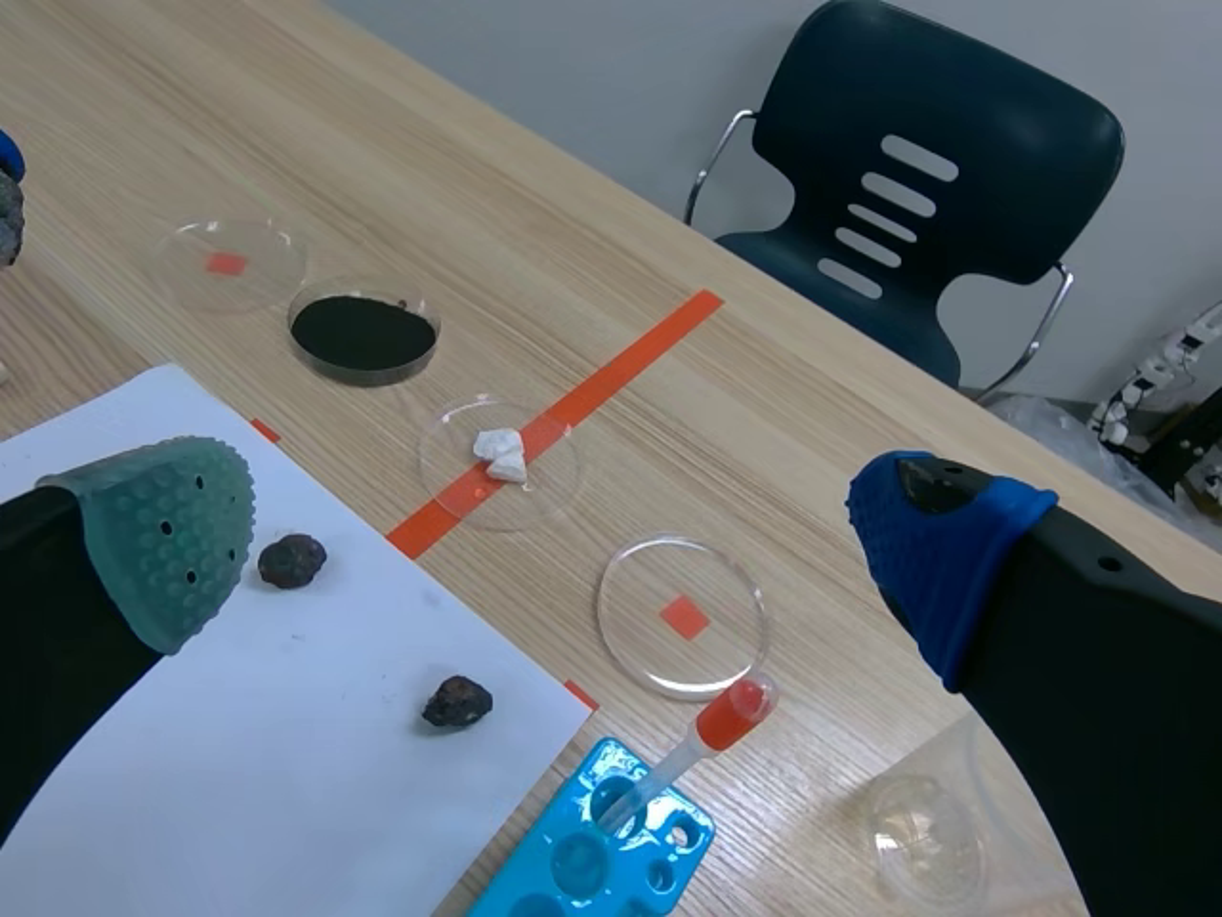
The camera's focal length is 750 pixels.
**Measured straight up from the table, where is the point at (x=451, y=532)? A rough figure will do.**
Its height is 0 inches.

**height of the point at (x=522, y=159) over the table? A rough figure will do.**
It's 0 inches up.

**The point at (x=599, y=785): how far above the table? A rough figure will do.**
It's 3 inches up.

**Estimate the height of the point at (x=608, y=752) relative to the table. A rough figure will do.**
It's 3 inches up.

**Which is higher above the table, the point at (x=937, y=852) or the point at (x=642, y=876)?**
It's the point at (x=642, y=876).

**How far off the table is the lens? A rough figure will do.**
The camera is at 13 inches.

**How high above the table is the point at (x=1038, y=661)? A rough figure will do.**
Its height is 11 inches.

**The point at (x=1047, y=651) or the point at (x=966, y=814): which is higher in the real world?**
The point at (x=1047, y=651) is higher.

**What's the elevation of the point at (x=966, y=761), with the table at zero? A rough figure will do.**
Its height is 3 inches.

